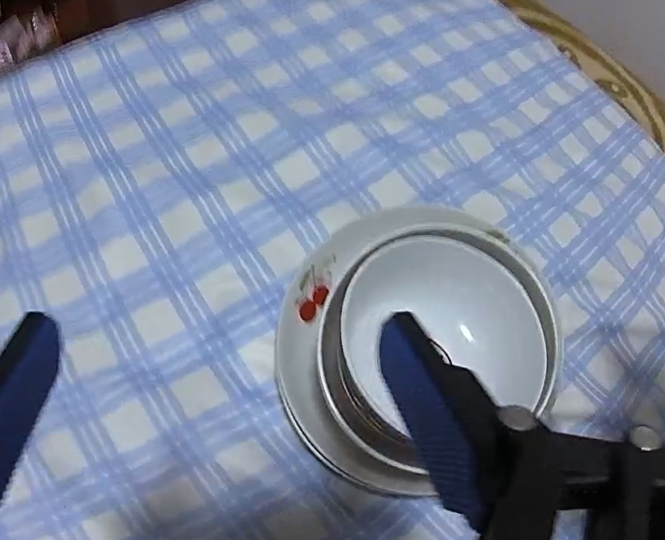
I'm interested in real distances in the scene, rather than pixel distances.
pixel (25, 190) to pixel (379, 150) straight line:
29.7 cm.
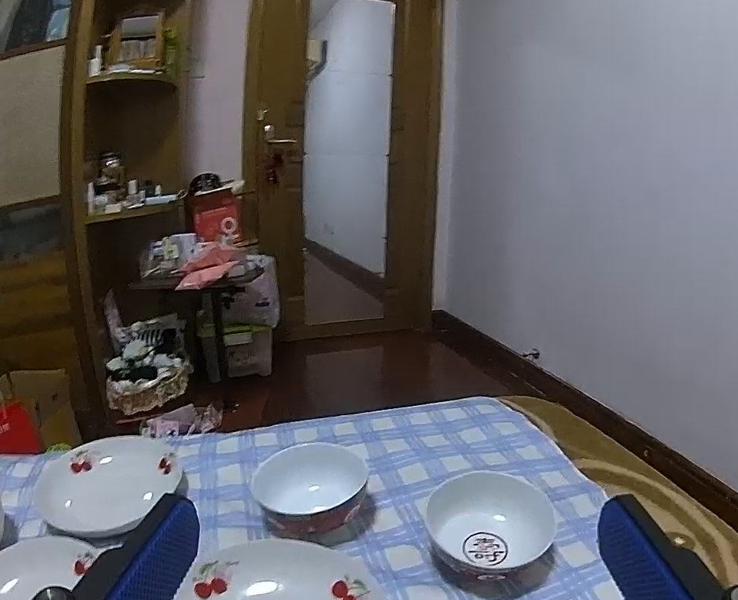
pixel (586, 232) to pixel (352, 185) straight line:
111.2 cm.
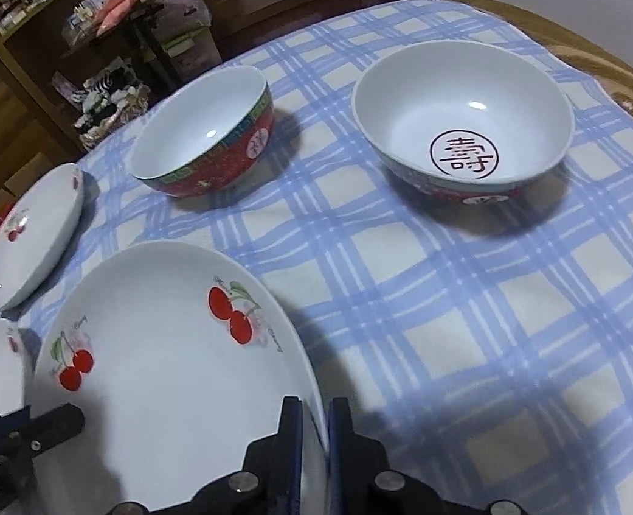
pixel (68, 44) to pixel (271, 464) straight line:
146.2 cm.
